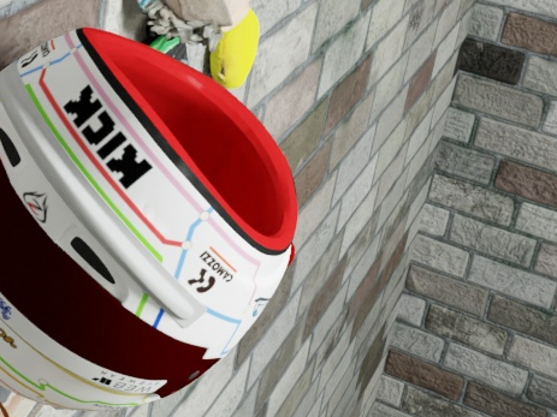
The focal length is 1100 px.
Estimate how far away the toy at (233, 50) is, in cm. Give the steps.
Endpoints: (257, 15), (215, 82)
Actual size ≈ 8.4 cm
Size in pixels = √((257 - 215)² + (82 - 15)²) = 79 px
Depth = focal length × actual size / size in pixels = 1100 × 8.4 / 79 = 117.0 cm
